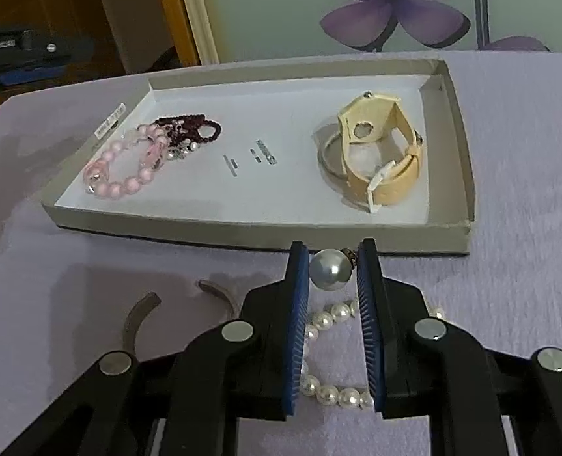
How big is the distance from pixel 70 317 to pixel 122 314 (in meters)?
0.04

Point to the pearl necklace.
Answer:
[331, 268]

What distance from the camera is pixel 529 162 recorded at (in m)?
0.23

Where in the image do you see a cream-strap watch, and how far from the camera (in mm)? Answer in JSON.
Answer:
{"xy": [380, 147], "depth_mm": 275}

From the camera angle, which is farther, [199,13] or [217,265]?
[199,13]

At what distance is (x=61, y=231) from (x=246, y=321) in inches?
10.18

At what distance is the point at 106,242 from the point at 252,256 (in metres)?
0.11

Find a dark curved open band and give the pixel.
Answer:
(139, 316)

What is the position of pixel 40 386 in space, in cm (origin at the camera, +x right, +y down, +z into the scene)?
(-14.2, 10.0, 19.3)

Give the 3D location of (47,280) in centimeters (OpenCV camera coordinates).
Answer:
(-16.6, 4.4, 25.0)

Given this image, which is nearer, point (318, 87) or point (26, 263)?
point (26, 263)

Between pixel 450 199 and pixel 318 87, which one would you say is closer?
pixel 450 199

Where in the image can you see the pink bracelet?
(120, 166)

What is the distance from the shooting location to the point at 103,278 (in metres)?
0.24

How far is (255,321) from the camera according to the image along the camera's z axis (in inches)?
3.44

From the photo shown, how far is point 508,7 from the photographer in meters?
0.56

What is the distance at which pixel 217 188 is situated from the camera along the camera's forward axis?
10.99 inches

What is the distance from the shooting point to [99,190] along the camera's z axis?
11.49 inches

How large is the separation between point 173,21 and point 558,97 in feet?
2.32

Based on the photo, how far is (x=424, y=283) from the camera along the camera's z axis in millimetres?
195

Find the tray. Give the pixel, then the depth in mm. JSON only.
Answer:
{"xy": [263, 235], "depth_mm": 218}

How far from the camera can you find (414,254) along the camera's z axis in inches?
8.21
